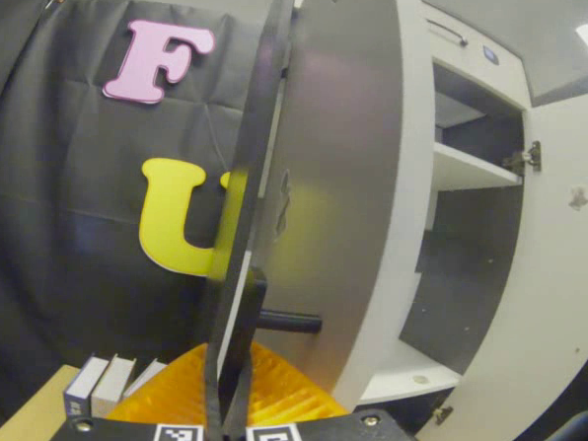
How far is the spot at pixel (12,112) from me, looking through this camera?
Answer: 36.7 cm
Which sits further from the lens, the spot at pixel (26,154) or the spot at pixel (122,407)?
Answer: the spot at pixel (26,154)
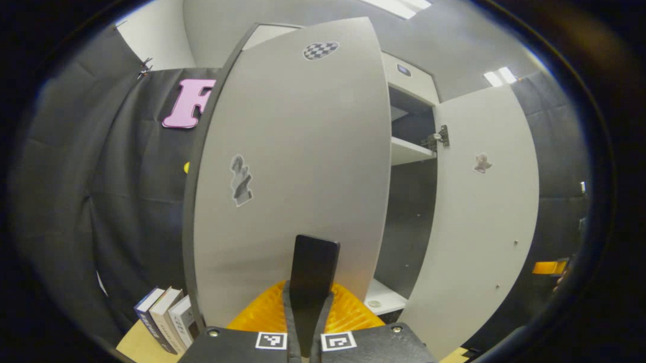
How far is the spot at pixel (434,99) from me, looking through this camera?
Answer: 32.0 cm
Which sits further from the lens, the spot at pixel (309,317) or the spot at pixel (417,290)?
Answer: the spot at pixel (417,290)
